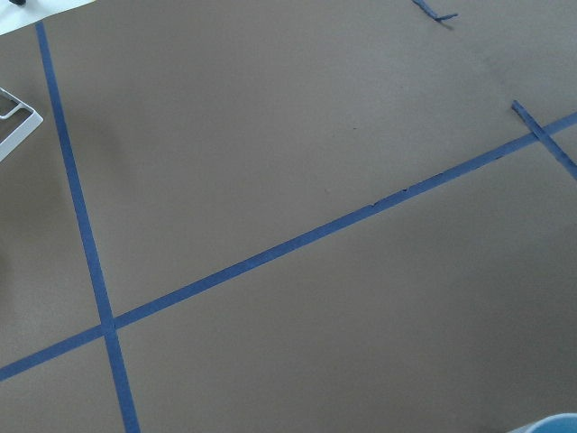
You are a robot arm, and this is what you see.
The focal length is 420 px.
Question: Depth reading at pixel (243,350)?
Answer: Approximately 31.1 cm

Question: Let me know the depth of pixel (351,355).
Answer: Approximately 30.2 cm

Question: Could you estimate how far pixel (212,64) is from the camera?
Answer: Approximately 44.2 cm

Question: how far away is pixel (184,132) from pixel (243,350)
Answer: Approximately 21.5 cm

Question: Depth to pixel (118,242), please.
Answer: Approximately 35.9 cm

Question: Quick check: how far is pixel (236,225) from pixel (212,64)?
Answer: Approximately 19.2 cm

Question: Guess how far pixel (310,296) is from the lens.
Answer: Approximately 32.4 cm

